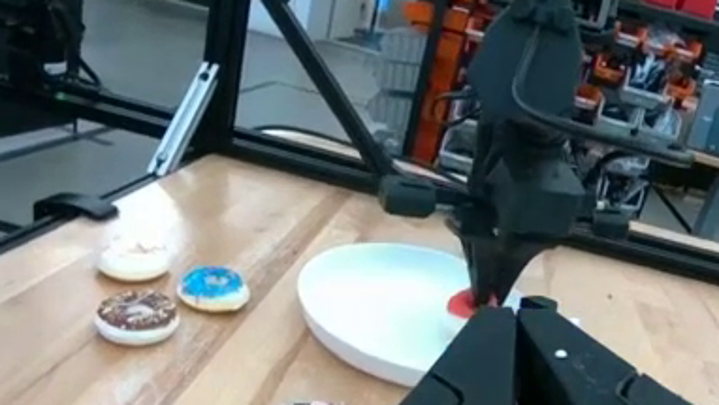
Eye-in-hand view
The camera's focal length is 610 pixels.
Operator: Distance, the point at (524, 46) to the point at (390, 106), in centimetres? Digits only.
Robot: 228.7
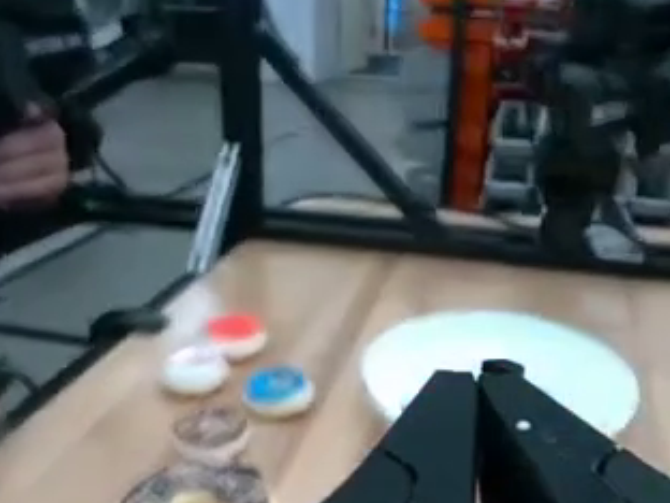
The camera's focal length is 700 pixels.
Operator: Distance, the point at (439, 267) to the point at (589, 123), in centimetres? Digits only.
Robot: 22.9
